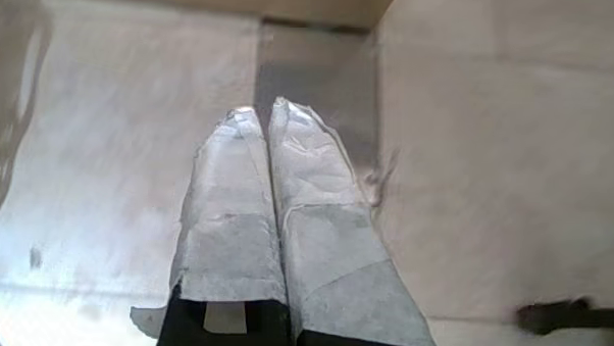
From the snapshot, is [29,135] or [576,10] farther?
[576,10]

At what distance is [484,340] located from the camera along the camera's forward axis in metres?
0.832

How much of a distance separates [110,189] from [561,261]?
0.574 metres

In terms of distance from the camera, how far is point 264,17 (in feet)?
2.881

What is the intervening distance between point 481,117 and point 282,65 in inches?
10.97

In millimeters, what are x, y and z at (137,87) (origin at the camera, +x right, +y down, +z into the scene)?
(-212, -107, 793)

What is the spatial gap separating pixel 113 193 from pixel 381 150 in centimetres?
34.8

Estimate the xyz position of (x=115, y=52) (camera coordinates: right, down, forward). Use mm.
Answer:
(-241, -152, 797)

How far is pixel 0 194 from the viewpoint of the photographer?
69.8 centimetres

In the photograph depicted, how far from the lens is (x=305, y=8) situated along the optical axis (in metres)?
0.861

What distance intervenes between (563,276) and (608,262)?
7.0cm

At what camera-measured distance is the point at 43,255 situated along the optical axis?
2.274 ft

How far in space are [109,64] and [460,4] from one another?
0.504m

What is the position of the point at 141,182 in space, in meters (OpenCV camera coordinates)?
(-0.196, 0.010, 0.752)

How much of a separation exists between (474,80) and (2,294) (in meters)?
0.665

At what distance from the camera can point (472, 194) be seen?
2.901 feet

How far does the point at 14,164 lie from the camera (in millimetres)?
712

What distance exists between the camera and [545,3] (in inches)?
39.55

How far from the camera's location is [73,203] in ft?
2.355
